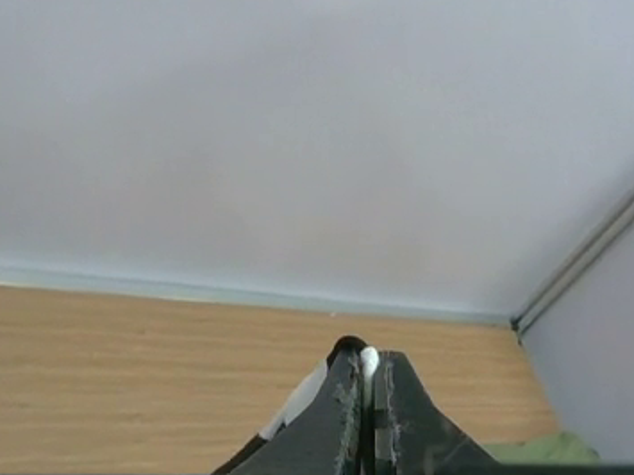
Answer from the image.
Of the point at x=631, y=233 and the point at x=300, y=163, the shallower in depth is the point at x=300, y=163.
Along the camera's viewing axis, the point at x=468, y=158 is 85.0 centimetres out.
Measured from the camera, the closer of the point at x=22, y=236 and the point at x=220, y=20 is the point at x=220, y=20.
